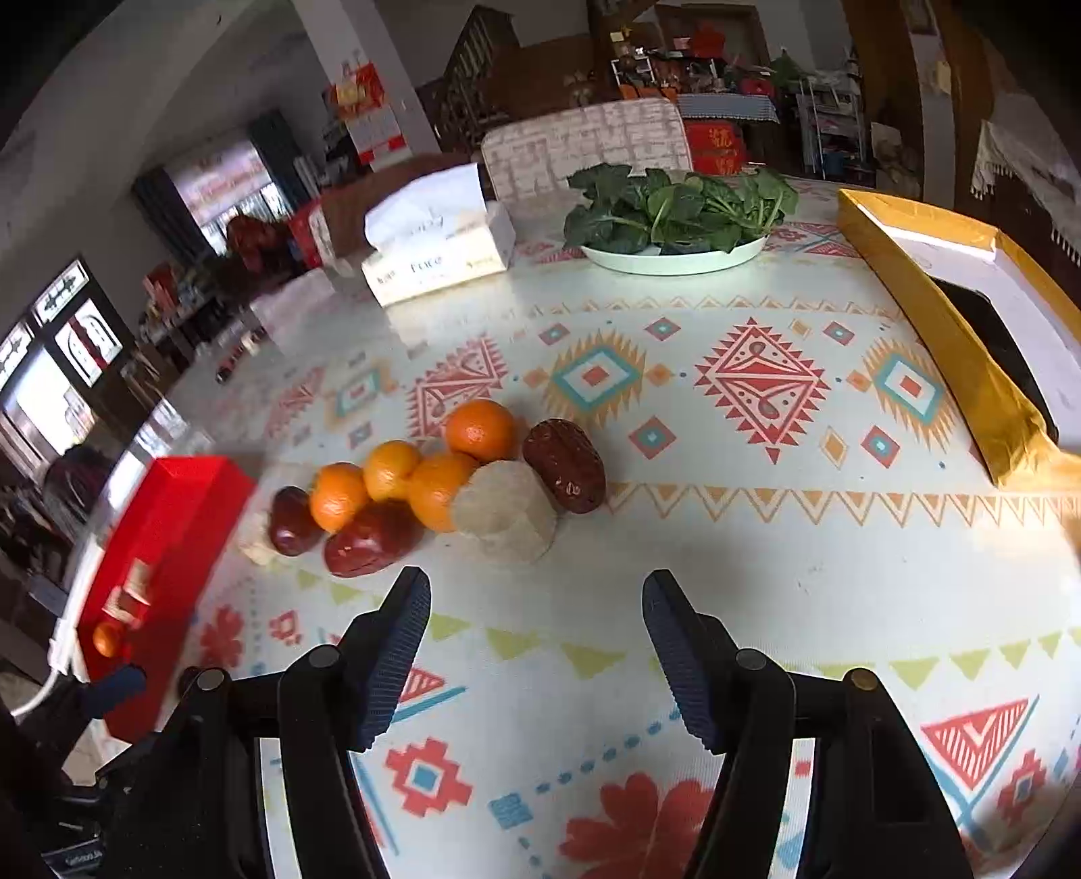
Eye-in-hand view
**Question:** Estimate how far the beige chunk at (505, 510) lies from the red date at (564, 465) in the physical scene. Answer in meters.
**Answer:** Around 0.029 m

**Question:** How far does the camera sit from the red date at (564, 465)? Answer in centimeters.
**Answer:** Around 15.6 cm

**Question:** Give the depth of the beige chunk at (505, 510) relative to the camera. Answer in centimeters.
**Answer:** Around 14.3 cm

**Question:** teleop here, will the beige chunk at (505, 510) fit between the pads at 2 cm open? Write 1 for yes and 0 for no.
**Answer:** 0

